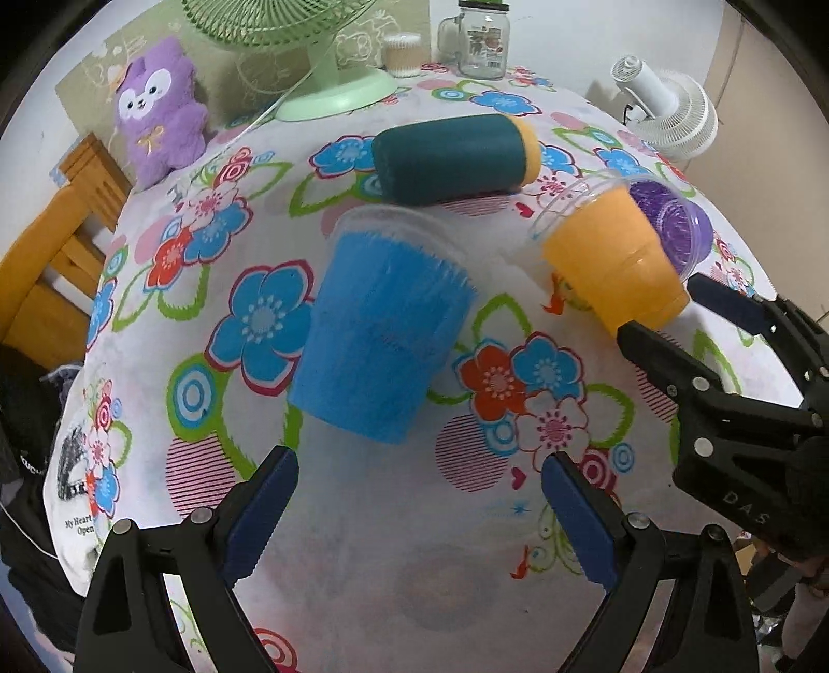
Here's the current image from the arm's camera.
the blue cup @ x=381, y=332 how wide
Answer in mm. Probably around 58 mm.
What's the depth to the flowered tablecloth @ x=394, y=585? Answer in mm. The flowered tablecloth @ x=394, y=585 sits about 124 mm away.
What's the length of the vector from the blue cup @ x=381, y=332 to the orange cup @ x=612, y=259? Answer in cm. That's roughly 11.6 cm.
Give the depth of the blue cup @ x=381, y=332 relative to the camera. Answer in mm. 109 mm or so.
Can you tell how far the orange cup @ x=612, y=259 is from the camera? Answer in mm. Maybe 128 mm.
